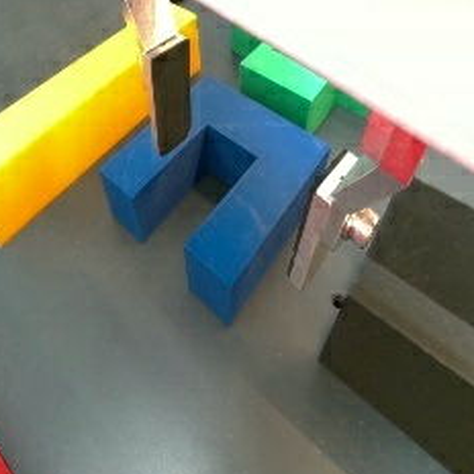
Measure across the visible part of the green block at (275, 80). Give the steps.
Physical size ≈ 7.1 cm
Edges: (243, 61), (327, 111)
Size in the image = √((327 - 243)² + (111 - 61)²) = 98 px
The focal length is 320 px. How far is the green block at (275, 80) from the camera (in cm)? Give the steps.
Distance from the camera = focal length × physical size / size in the image = 320 × 7.1 / 98 = 23.2 cm
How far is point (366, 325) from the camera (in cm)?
12.6
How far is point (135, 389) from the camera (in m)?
0.159
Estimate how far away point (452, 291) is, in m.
0.165
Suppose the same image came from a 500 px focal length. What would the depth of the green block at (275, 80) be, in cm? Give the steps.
Distance from the camera = focal length × physical size / size in the image = 500 × 7.1 / 98 = 36.2 cm
